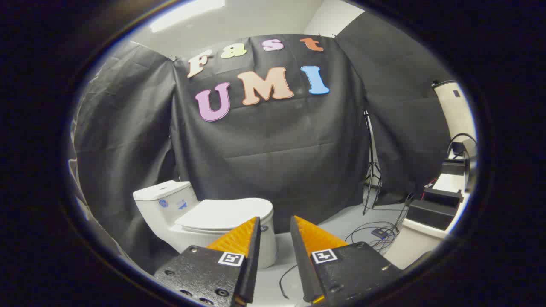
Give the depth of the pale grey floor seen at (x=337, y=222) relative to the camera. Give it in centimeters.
Approximately 88.5 cm.

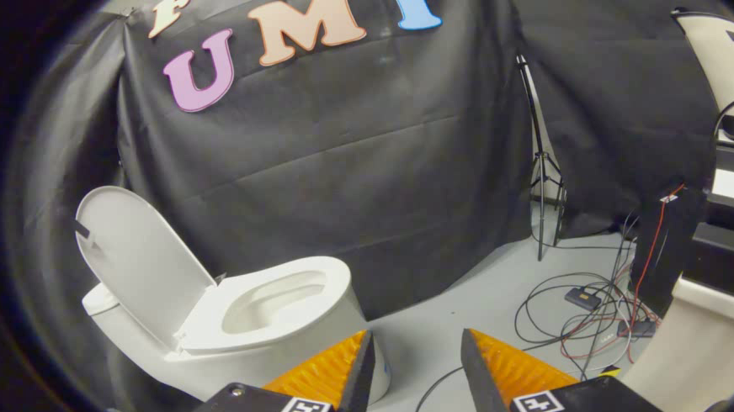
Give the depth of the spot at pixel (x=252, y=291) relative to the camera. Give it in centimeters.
Approximately 70.0 cm.

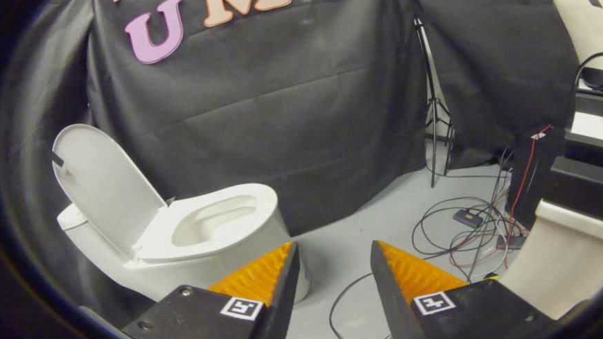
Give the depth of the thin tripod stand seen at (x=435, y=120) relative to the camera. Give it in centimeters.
Approximately 100.9 cm.

